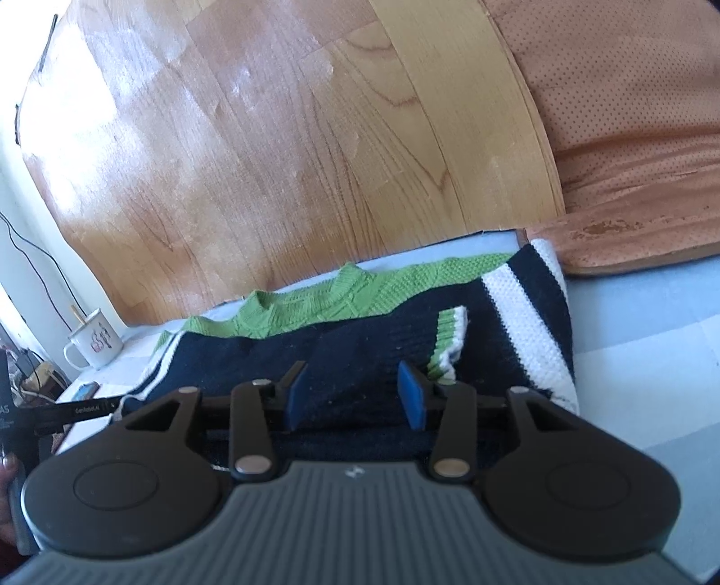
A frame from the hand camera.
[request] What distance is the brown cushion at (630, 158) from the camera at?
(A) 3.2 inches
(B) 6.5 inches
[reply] (B) 6.5 inches
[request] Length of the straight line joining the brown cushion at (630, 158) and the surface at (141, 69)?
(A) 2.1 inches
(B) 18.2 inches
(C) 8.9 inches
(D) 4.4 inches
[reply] (B) 18.2 inches
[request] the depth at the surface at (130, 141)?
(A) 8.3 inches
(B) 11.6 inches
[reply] (B) 11.6 inches
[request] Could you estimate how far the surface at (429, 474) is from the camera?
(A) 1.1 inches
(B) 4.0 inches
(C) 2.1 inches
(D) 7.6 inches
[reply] (C) 2.1 inches
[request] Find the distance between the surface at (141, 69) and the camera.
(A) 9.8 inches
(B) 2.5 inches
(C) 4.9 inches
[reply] (A) 9.8 inches
